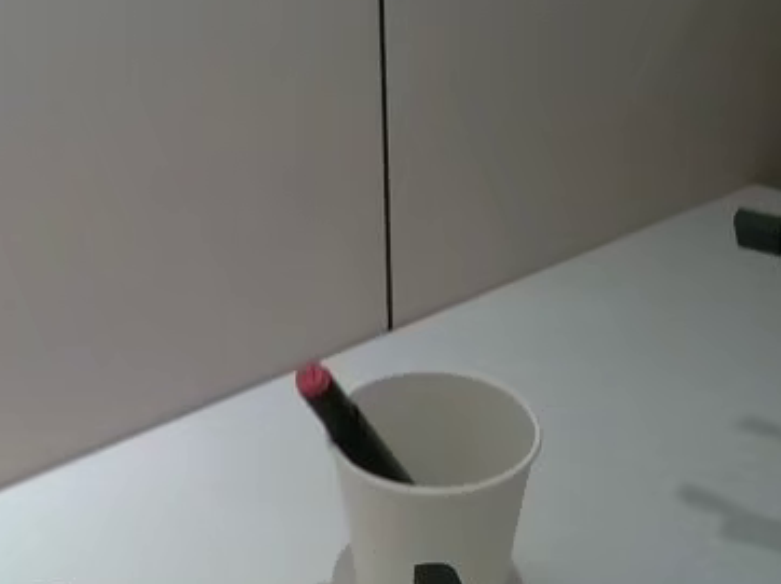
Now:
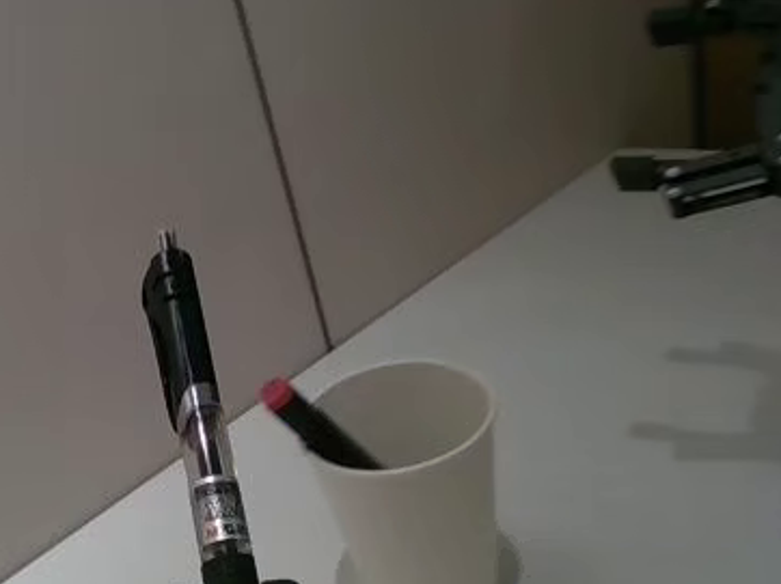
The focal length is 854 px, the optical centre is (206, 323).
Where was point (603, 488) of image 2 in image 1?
[632, 546]
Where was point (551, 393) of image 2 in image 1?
[606, 433]
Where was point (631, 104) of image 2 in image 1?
[779, 141]
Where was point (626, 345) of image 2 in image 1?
[700, 402]
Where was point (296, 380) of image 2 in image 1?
[340, 363]
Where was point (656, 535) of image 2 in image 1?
out of view
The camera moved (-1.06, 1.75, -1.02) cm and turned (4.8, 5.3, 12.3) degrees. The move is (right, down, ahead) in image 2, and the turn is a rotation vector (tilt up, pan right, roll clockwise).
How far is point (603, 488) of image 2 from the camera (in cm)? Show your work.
Match in image 1: (632, 546)
Lens distortion: small
Without the rotation = (632, 546) rotated by (-4.8, -5.3, -12.3) degrees = (589, 526)
Shift in y = 526 - 488 = 38 px
Pixels from centre = 526 - 323 = 203 px
Depth = (focal length * move down - pixels from centre * move ahead) / shift = (854 * 1.75 - 203 * (-1.02)) / 38 = (1494.5 - (-207.06)) / 38 = 1701.56 / 38 = 44.8 cm
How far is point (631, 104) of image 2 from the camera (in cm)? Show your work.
Match in image 1: (779, 141)
Lens distortion: too large to triangulate
Estimated depth ≈ 79.3 cm
